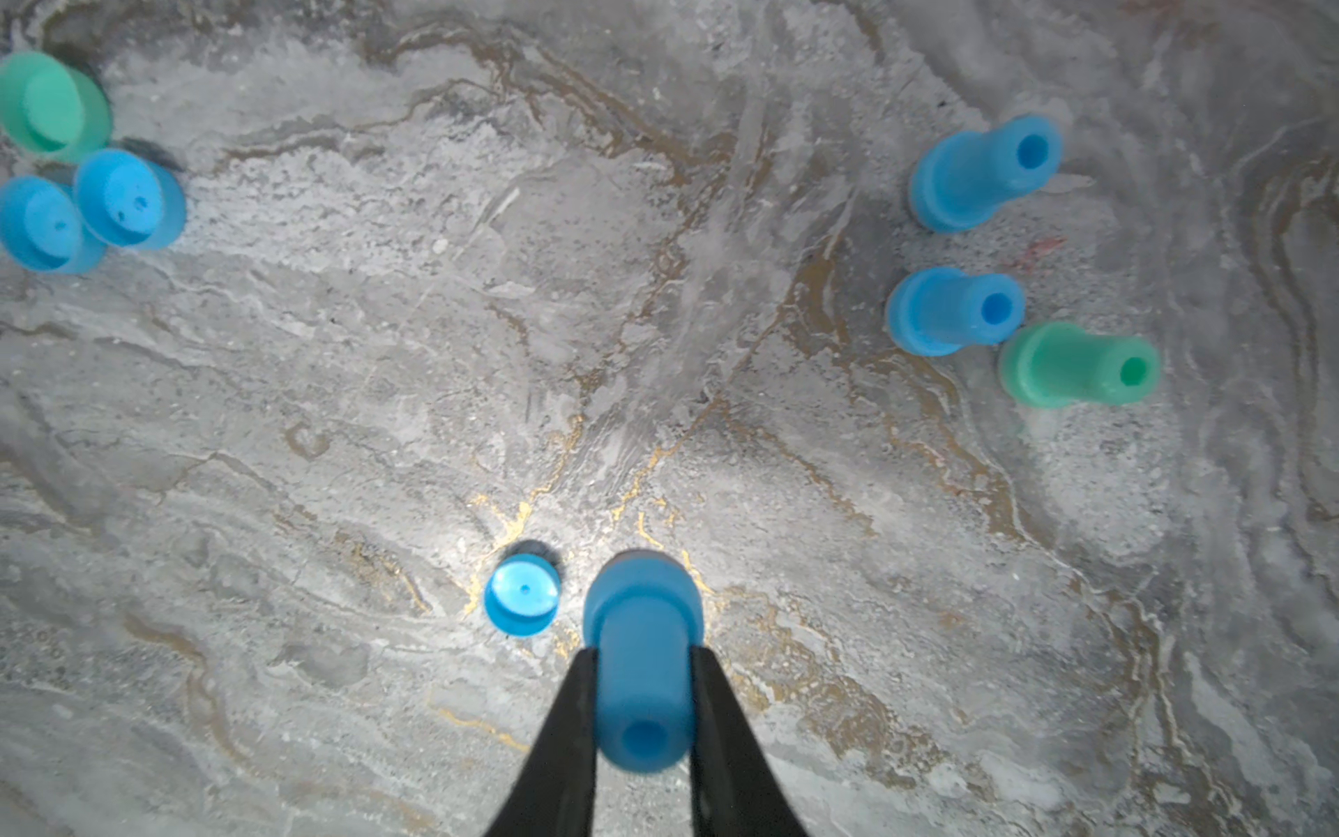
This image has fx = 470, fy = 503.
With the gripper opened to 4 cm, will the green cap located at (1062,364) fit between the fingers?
yes

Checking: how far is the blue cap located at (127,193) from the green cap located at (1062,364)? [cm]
29.0 cm

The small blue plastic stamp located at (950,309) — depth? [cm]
13.0 cm

